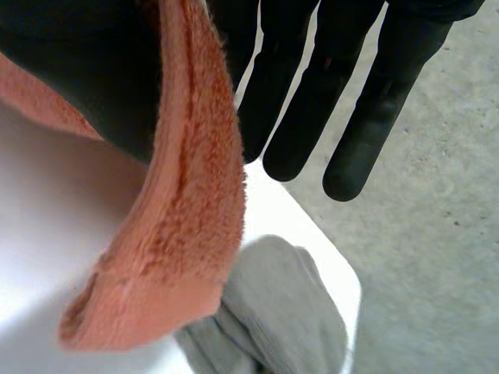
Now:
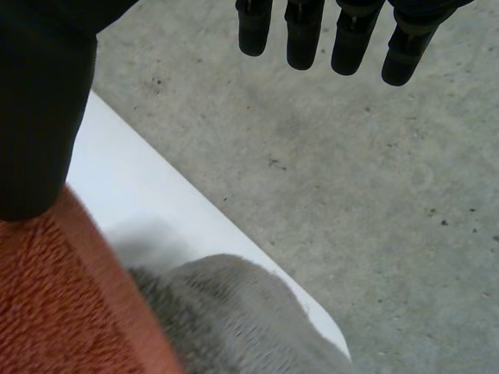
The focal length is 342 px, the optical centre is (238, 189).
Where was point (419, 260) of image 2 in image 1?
[431, 247]
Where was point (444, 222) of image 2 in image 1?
[456, 223]
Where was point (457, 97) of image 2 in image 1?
[486, 128]
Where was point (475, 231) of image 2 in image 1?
[482, 233]
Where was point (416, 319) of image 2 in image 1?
[422, 287]
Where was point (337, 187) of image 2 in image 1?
[373, 185]
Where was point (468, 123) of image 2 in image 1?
[491, 150]
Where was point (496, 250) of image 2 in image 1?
[497, 251]
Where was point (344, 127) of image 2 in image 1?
[385, 141]
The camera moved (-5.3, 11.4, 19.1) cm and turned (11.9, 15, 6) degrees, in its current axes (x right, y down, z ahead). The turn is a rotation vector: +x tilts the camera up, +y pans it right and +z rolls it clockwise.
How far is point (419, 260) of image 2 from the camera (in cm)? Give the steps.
In image 1: (431, 247)
Lens distortion: small
Corrected for the turn = (431, 247) rotated by (-11.9, -15, -6) degrees = (340, 298)
Parallax in x = 340 - 419 = -79 px
Pixels from centre = 340 - 238 = 102 px
Depth = (focal length * move right - pixels from centre * move ahead) / parallax = (342 * (-5.3) - 102 * 19.1) / (-79) = (-1812.6 - 1948.2) / (-79) = -3760.8 / (-79) = 47.6 cm
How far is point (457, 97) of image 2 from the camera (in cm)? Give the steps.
In image 1: (486, 128)
Lens distortion: small
Corrected for the turn = (486, 128) rotated by (-11.9, -15, -6) degrees = (363, 186)
Parallax in x = 363 - 457 = -94 px
Pixels from centre = 363 - 238 = 125 px
Depth = (focal length * move right - pixels from centre * move ahead) / parallax = (342 * (-5.3) - 125 * 19.1) / (-94) = (-1812.6 - 2387.5) / (-94) = -4200.1 / (-94) = 44.7 cm
